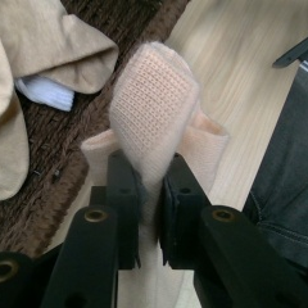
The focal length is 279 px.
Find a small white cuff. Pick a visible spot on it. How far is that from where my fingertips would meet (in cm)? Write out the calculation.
Where the fingertips would meet: pixel (140, 169), depth: about 11.2 cm
Small white cuff: pixel (44, 94), depth: about 21.6 cm
Ahead = object depth - fingertip depth = 21.6 - 11.2 = 10.4 cm
Right of the fingertips: about -6.5 cm
Down from the fingertips: about -5.3 cm
Total distance = sqrt(ahead^2 + right^2 + down^2) = sqrt(10.4^2 + (-6.5)^2 + (-5.3)^2) = 13.4 cm
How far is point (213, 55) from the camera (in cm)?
28.2
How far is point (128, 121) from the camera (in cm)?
9.3
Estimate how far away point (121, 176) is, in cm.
8.8
